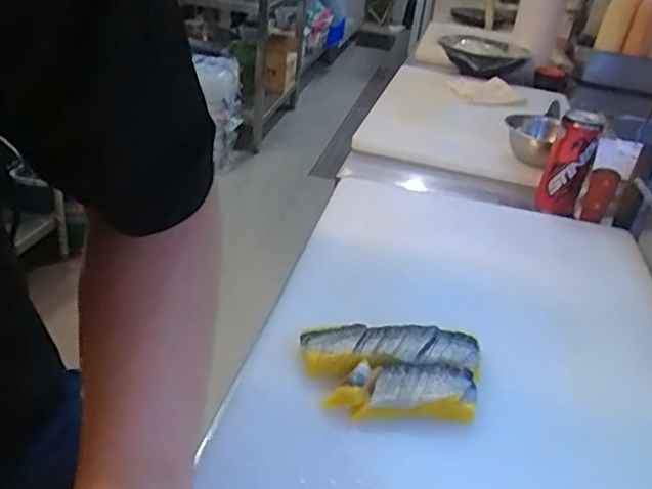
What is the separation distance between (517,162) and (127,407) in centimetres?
93.5

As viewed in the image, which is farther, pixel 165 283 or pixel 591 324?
pixel 591 324

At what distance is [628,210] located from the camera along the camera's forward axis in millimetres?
837

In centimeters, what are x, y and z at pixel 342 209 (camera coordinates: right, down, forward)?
(2.3, -5.0, 86.3)

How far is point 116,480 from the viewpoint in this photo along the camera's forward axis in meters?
0.307

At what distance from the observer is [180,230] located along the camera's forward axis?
37.0cm

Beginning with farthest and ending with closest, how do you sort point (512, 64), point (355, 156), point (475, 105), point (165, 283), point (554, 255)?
point (512, 64) → point (475, 105) → point (355, 156) → point (554, 255) → point (165, 283)

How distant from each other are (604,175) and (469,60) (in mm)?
990

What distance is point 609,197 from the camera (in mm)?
866

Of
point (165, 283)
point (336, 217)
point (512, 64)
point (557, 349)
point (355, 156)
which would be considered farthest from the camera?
point (512, 64)

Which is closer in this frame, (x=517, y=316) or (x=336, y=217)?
(x=517, y=316)

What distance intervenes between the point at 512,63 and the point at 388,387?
1.627 m

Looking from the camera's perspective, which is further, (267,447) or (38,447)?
(38,447)

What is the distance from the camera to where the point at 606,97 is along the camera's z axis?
6.155 ft

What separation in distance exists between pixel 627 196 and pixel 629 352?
321mm

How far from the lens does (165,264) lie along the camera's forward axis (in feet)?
1.149

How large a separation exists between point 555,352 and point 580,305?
0.282 ft

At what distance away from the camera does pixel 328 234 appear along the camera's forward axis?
850mm

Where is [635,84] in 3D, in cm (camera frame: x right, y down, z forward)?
(104.6, -54.2, 206.2)

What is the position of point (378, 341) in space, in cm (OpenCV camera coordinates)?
(4.6, 8.6, 54.2)

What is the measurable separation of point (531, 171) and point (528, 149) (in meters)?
0.043

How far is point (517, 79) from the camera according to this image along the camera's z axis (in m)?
1.867

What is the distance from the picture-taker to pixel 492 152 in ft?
3.852
